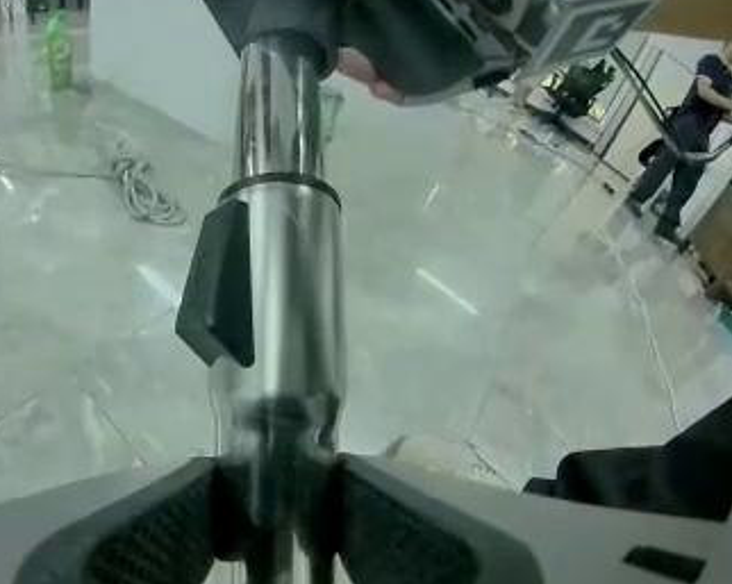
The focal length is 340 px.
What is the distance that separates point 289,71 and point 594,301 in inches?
42.59

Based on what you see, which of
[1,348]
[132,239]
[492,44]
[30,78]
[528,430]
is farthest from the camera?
[30,78]

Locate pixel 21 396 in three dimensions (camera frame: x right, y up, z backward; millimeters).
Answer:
(-349, -115, -236)

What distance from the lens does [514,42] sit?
0.13m

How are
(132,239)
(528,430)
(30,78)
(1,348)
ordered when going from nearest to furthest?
(1,348) → (132,239) → (528,430) → (30,78)

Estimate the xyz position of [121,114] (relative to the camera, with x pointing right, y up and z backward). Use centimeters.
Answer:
(-60.7, 47.4, -68.3)

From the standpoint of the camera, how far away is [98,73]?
31.70 inches

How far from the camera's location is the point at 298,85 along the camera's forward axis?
11.1 cm

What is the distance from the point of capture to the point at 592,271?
1106 mm

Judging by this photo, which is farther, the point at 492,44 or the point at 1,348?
the point at 1,348

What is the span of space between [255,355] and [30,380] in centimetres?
36.7

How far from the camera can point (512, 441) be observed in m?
0.49

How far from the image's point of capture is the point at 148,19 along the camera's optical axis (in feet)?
2.04

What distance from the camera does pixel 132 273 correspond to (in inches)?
15.76

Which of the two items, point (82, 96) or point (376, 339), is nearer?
point (376, 339)

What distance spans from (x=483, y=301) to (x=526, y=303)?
0.14 m

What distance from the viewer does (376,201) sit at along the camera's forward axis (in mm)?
810

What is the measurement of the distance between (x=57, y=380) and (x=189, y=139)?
644 millimetres

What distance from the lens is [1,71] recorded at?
0.66 metres

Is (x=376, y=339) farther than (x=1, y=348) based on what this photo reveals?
Yes

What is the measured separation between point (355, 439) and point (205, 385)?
0.607 ft

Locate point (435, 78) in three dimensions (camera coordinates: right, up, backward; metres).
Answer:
(0.037, 0.101, -0.153)

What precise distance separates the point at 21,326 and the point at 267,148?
16.49 inches
